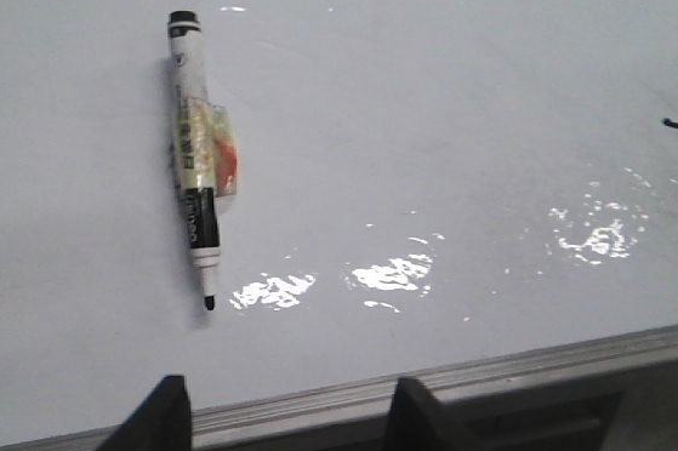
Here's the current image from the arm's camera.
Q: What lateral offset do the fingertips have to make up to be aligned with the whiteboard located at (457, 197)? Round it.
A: 9cm right
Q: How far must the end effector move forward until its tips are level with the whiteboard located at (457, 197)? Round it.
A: 20cm
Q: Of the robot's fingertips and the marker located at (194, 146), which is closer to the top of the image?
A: the marker located at (194, 146)
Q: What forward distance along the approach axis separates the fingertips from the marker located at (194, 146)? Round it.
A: 17cm
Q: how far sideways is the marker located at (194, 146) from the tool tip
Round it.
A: 4cm left
